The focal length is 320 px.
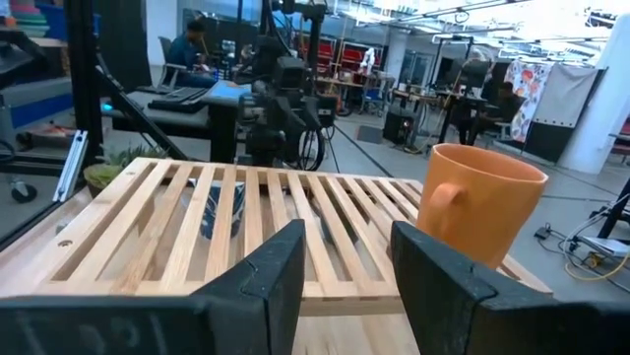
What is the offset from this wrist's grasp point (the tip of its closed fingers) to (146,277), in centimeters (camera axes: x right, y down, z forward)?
(-13.4, 5.1, 11.8)

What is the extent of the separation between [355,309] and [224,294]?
20.4 cm

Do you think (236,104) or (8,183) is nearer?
(236,104)

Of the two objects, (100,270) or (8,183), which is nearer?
(100,270)

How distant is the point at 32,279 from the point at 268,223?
0.19 m

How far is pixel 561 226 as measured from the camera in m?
3.27

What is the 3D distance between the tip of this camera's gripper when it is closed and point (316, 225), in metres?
0.22

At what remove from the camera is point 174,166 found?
430 millimetres

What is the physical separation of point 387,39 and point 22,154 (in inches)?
231.11

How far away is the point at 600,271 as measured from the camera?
2543 mm

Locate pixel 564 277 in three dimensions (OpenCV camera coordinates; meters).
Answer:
(1.858, 0.732, 2.388)

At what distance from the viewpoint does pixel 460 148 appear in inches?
12.03

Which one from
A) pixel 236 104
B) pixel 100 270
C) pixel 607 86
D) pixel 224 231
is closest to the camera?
pixel 100 270

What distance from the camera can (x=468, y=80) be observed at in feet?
16.71

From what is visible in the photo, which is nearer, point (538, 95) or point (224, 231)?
point (224, 231)

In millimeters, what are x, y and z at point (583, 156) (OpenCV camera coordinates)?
(4268, -392, 5098)

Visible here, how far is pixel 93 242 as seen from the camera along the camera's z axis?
0.25 metres

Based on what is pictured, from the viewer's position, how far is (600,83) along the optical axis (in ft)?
15.82

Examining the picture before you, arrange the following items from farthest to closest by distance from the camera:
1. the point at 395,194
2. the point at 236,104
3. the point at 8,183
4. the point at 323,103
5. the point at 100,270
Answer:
the point at 8,183, the point at 236,104, the point at 323,103, the point at 395,194, the point at 100,270

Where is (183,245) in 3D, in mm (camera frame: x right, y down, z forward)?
(-113, 54, 266)

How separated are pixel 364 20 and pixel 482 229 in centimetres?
608.7

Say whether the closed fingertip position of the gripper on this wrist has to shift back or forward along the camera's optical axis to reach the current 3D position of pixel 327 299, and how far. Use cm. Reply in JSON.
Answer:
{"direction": "forward", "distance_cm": 12.6}

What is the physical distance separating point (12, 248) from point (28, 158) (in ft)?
1.29

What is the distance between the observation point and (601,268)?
2.57m

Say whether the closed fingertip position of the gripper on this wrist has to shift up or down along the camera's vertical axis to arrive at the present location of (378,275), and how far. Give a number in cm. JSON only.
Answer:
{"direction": "down", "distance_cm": 6.3}

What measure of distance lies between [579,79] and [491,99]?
1223mm

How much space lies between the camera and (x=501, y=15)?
17.952 feet
